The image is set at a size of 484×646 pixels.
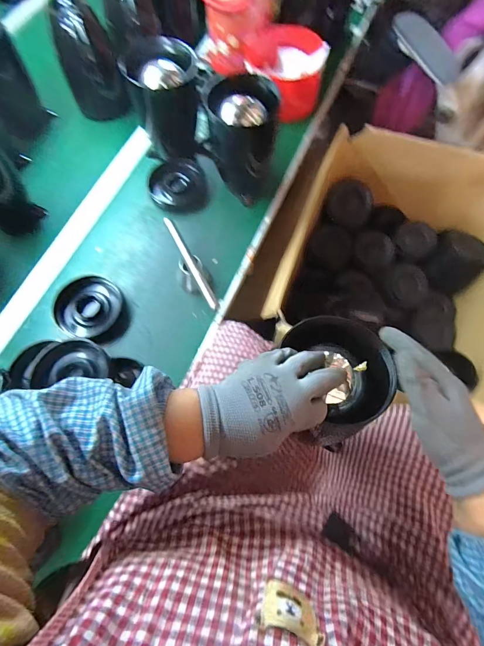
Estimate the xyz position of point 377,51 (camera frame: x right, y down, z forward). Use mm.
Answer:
(431, -866, 1043)

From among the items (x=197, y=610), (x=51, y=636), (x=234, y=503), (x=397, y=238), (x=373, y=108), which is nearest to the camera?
(x=51, y=636)

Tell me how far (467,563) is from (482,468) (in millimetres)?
87

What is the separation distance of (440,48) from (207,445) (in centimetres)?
130.4

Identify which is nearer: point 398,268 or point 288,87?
point 288,87

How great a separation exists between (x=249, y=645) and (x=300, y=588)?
6.6 centimetres

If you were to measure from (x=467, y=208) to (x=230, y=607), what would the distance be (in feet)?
3.343

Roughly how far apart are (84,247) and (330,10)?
81.1cm

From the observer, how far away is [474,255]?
35.20 inches

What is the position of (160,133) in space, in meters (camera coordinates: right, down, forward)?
(-0.169, -0.394, 0.682)

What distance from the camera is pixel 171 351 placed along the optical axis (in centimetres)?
57.8

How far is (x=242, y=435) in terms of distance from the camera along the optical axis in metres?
0.283

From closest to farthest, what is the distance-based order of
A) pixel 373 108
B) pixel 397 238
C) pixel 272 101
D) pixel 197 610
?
pixel 197 610
pixel 272 101
pixel 397 238
pixel 373 108

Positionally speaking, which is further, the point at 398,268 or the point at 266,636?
the point at 398,268

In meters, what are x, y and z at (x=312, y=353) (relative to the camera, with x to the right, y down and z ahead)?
(0.075, 0.032, 0.349)

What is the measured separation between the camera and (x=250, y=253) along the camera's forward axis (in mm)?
653

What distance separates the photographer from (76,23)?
24.39 inches

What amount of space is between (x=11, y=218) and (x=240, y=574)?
0.798m

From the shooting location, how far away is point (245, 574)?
10.43 inches

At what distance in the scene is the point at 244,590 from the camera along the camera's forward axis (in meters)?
0.247

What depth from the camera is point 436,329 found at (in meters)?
0.864

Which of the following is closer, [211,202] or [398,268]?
[211,202]

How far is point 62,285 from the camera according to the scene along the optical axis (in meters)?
0.604
